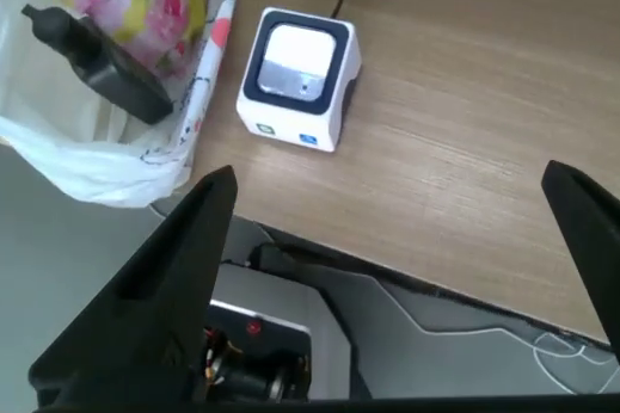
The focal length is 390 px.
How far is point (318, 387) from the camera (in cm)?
86.8
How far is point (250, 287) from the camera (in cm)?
95.6
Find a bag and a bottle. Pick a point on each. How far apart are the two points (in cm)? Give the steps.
Bag: at (115, 160), depth ≈ 32.9 cm
Bottle: at (104, 66), depth ≈ 33.3 cm
Difference in the image plane ≈ 8.3 cm
Depth difference = 33.3 - 32.9 = 0.4 cm
Straight-line distance = sqrt(difference in the image plane^2 + depth difference^2) = sqrt(8.3^2 + 0.4^2) = 8.3 cm
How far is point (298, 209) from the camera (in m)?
0.394
